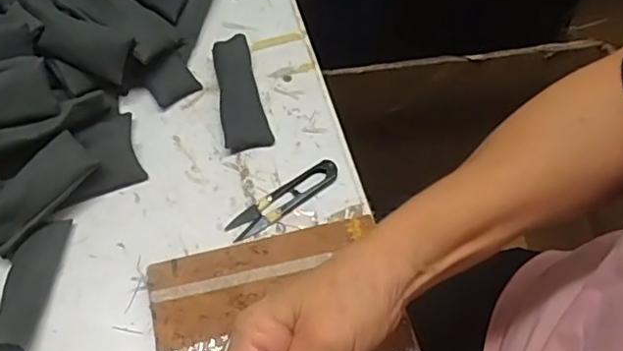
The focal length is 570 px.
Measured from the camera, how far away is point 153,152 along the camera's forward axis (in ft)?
1.60

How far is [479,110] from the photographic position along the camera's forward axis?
37.75 inches

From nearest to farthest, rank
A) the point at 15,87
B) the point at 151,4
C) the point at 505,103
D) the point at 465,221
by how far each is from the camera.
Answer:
the point at 465,221, the point at 15,87, the point at 151,4, the point at 505,103

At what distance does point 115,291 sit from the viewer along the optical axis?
42.9 centimetres

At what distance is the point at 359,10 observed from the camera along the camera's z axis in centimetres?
77.6

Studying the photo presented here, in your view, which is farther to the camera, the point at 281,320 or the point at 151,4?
the point at 151,4

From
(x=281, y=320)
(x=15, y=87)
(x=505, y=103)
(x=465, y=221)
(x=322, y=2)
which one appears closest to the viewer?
(x=281, y=320)

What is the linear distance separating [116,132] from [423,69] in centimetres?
53.1

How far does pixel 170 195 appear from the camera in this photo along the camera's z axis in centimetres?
47.0

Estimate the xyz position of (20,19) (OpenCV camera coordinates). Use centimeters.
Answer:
(-24.1, -12.9, 46.7)

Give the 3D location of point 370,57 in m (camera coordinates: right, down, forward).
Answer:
(0.084, -0.171, 0.851)

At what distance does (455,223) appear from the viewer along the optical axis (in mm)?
298

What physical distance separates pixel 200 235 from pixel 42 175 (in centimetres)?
13.1

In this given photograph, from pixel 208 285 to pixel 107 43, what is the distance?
21.8cm

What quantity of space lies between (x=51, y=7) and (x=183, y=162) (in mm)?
177

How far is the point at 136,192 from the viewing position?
470 millimetres

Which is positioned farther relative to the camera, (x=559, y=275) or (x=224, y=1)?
(x=224, y=1)

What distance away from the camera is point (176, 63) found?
0.52m

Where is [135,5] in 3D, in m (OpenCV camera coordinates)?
(-0.159, -0.152, 0.516)

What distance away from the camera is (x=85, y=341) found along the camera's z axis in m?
0.41

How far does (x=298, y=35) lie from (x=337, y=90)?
362 millimetres

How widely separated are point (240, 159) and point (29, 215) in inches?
6.77

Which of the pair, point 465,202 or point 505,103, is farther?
point 505,103
